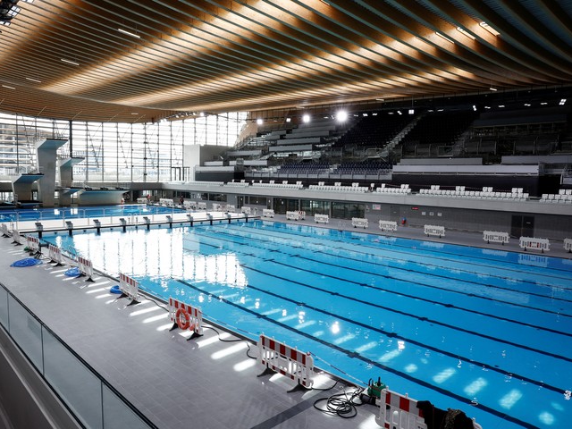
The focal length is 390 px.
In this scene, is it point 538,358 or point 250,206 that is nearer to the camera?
point 538,358

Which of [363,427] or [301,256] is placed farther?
[301,256]

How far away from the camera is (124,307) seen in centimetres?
834

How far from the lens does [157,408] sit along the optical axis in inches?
184

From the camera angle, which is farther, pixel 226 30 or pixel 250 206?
pixel 250 206

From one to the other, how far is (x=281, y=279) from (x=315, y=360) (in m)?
5.56

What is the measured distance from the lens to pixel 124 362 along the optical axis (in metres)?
5.88

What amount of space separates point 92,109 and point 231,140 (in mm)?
17430

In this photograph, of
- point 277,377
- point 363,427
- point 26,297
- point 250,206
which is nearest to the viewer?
point 363,427

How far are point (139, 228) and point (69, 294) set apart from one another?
13.1m

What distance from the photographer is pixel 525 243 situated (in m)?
17.1

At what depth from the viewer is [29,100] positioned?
26.7 m

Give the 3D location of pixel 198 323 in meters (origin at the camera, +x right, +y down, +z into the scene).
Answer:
(-1.52, 1.91, 6.83)

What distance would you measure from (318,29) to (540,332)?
9.84m

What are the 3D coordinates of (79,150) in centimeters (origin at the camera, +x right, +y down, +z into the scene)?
(-1930, -599, 3636)

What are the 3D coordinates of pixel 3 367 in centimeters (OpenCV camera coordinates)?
(-433, 234, 590)

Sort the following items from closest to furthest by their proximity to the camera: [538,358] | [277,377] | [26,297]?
[277,377] < [538,358] < [26,297]

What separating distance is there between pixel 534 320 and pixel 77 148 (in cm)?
3783

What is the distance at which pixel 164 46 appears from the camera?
45.1 feet

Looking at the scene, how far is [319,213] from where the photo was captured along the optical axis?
92.8 ft

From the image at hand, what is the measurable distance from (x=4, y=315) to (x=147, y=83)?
16.3 m

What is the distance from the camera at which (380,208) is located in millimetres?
24246

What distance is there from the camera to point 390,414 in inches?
171
